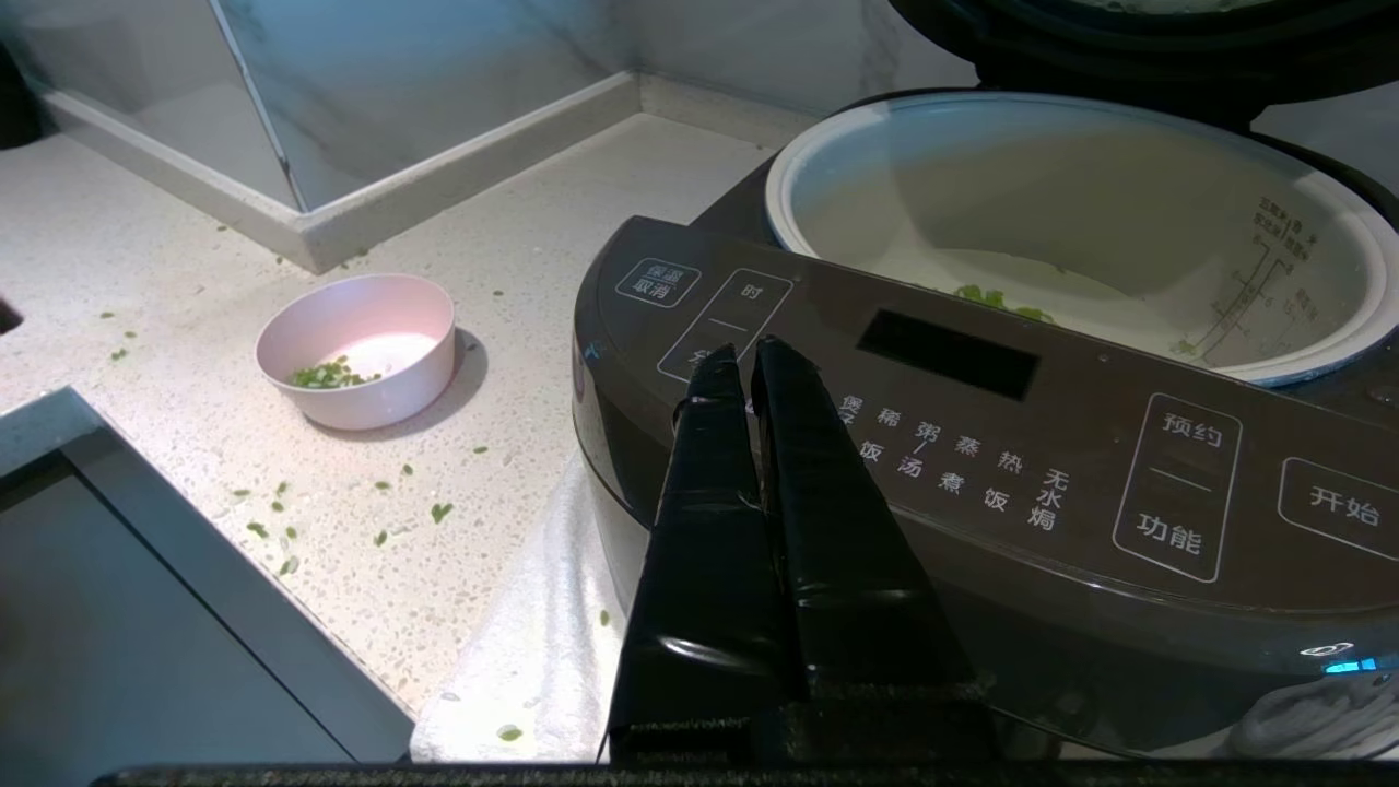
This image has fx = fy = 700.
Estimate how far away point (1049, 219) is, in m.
0.40
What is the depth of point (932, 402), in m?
0.17
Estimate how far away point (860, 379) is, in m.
0.17
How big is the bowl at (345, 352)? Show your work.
True size ≈ 11.9 cm
Edge pixels: (256, 352), (454, 352)
Size in the image = 454 − 256 = 198 px
